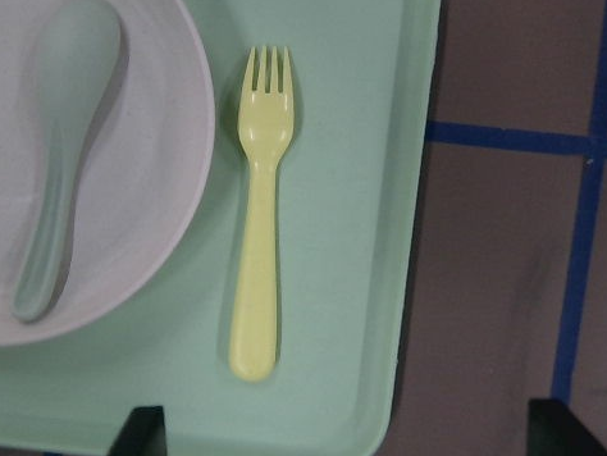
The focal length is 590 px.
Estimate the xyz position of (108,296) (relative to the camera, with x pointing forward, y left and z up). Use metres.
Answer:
(0.283, 0.093, -0.032)

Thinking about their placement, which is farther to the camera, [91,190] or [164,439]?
[91,190]

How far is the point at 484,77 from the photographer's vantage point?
28.1 cm

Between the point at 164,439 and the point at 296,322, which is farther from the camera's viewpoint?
the point at 296,322

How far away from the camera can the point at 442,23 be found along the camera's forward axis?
27.9 cm

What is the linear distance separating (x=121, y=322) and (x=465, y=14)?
22.1 centimetres

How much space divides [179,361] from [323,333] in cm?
7.1

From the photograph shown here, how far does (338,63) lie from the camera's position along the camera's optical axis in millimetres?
279

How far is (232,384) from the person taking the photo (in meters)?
0.29

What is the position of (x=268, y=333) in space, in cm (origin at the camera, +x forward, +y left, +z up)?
(28.6, 1.7, -5.0)

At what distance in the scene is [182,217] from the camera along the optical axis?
27.2 cm

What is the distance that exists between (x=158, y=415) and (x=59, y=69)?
19.4 centimetres

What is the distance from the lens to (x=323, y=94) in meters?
0.28

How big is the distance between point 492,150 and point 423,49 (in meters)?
0.06

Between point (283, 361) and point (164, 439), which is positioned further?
point (283, 361)

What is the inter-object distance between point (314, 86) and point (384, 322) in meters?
0.12

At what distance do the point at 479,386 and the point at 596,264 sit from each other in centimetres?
8.1

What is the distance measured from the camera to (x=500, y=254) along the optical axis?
288mm

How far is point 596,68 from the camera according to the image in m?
0.28

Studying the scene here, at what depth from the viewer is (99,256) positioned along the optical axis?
0.939ft

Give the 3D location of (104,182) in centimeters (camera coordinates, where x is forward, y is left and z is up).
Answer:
(28.3, 9.5, 2.2)
